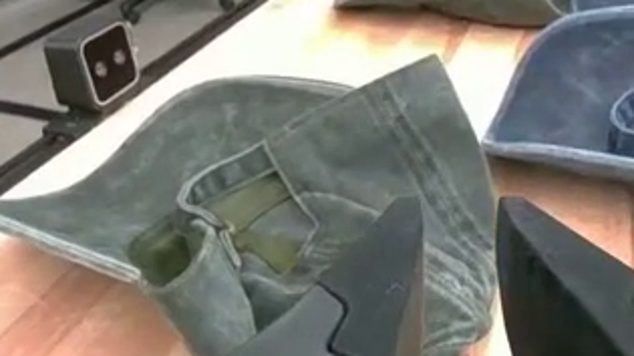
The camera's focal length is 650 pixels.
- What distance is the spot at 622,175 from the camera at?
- About 305 millimetres.
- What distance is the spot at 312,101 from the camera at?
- About 354 millimetres.
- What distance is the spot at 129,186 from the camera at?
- About 351 millimetres.
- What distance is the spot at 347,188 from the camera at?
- About 335 millimetres.
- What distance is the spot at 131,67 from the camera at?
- About 450 millimetres.
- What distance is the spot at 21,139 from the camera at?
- About 2157 millimetres.
